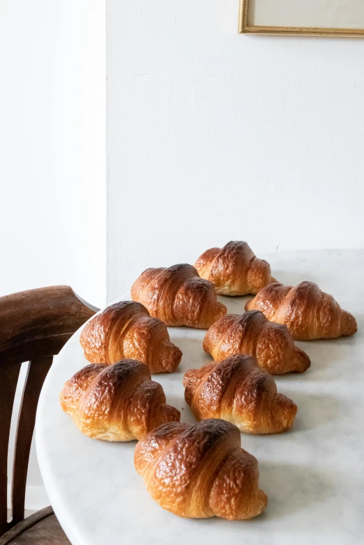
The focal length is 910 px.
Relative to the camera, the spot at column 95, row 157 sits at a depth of 1.852 metres.
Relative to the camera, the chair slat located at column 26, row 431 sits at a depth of 1.368 metres.
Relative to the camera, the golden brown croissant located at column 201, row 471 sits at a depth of 0.831 metres.
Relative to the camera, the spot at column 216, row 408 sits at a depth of 0.943 metres.
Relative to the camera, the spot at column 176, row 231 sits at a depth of 1.762 metres.
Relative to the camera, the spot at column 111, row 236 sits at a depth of 1.764 metres.
